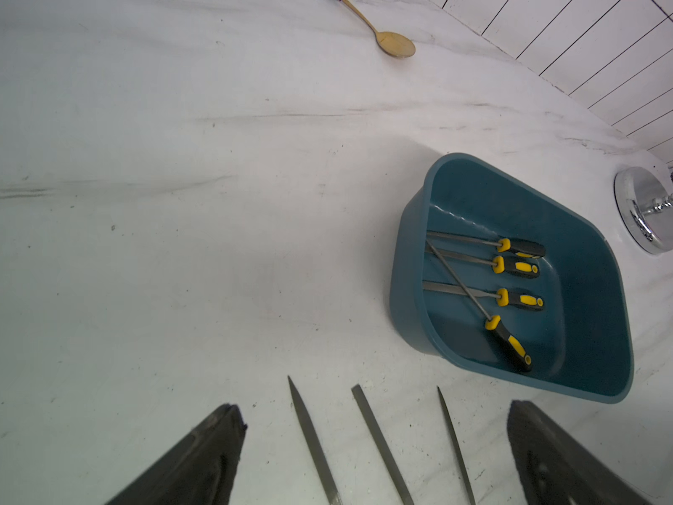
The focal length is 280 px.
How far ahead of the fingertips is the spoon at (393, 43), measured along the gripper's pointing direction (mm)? 339 millimetres
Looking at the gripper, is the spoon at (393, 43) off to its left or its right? Right
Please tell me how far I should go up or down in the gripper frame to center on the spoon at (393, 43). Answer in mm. 144 millimetres up
